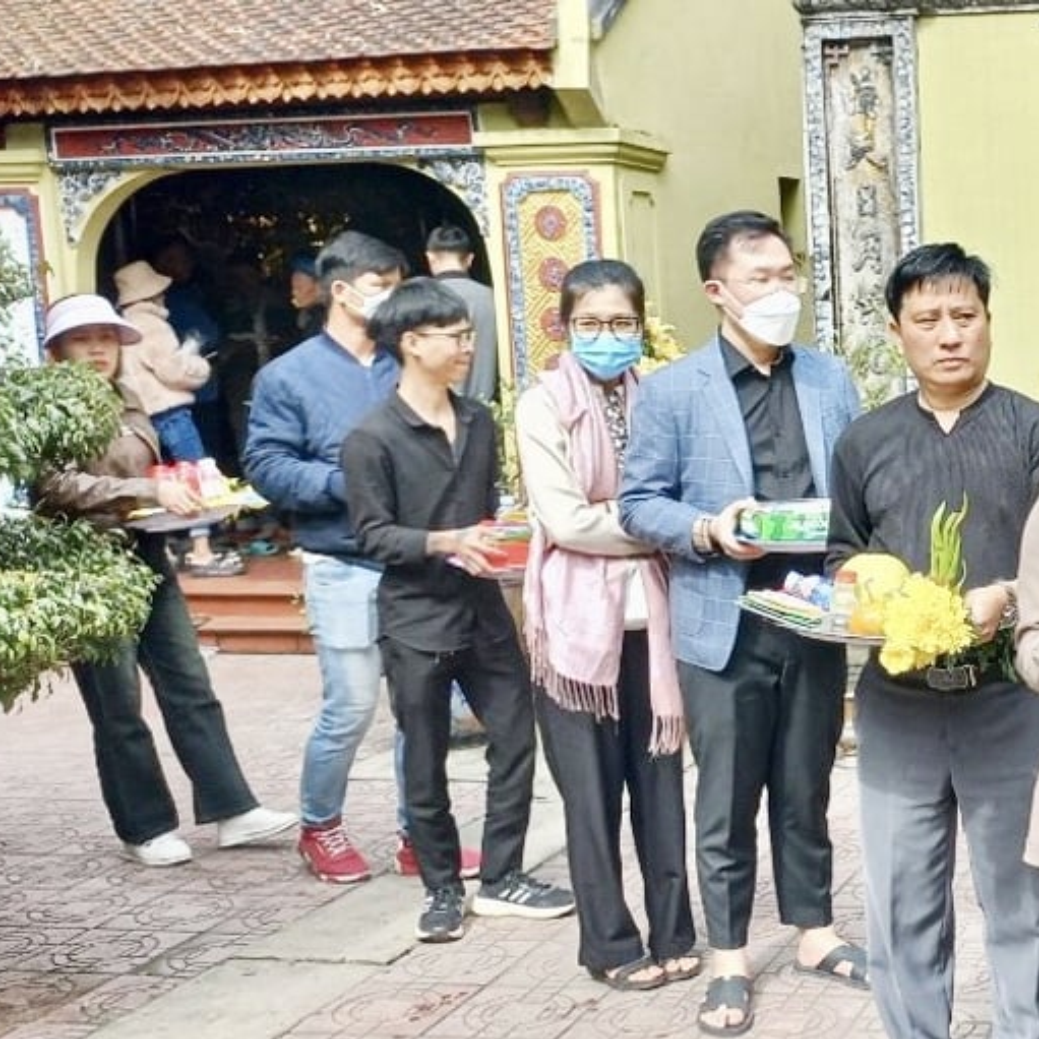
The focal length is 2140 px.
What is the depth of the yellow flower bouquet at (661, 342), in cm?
896.9
